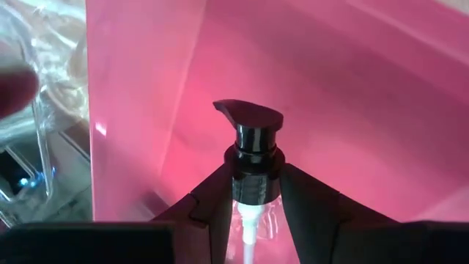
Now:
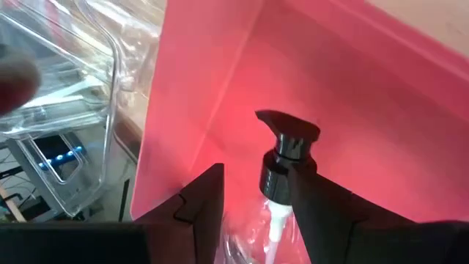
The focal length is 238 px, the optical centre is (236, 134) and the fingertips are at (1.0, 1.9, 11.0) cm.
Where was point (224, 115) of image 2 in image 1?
[188, 111]
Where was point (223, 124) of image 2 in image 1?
[188, 120]
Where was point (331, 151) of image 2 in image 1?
[302, 142]
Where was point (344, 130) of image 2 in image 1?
[314, 119]
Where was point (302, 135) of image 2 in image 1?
[262, 124]
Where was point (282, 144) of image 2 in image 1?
[242, 137]
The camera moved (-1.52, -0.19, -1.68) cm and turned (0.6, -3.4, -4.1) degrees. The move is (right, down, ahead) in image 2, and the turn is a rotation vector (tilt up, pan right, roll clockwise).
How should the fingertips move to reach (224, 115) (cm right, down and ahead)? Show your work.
In image 1: (188, 111)
Lens distortion: small
With the camera's turn undone = (188, 111) rotated by (-0.6, 3.4, 4.1) degrees = (204, 111)
Disparity in x = 204 - 224 = -20 px
Pixels from centre = 204 - 236 = -32 px
Depth = (focal length × move right - pixels from centre × move ahead) / disparity = (238 × (-1.52) - (-32) × (-1.68)) / (-20) = (-361.76 - 53.76) / (-20) = -415.52 / (-20) = 20.8 cm
Right of the camera = (x - centre x) × depth / focal length = (224 - 236) × 20.8 / 238 = -1.0 cm
Down from the camera = (y - centre y) × depth / focal length = (115 - 134) × 20.8 / 238 = -1.7 cm
From the fingertips = (right, down, depth) - fingertips = (-1.0, -1.7, 20.8) - (1.0, 1.9, 11.0) = (-2.0, -3.6, 9.8) cm
Between the fingers? no
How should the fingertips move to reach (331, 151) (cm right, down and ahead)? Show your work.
In image 1: (302, 142)
Lens distortion: small, but the parallax is too slight for a reliable depth
Depth by eye ≈ 15.5 cm
Right of the camera = (x - centre x) × depth / focal length = (331 - 236) × 15.5 / 238 = 6.2 cm
Down from the camera = (y - centre y) × depth / focal length = (151 - 134) × 15.5 / 238 = 1.1 cm
From the fingertips = (right, down, depth) - fingertips = (6.2, 1.1, 15.5) - (1.0, 1.9, 11.0) = (5.2, -0.8, 4.5) cm
Between the fingers? no
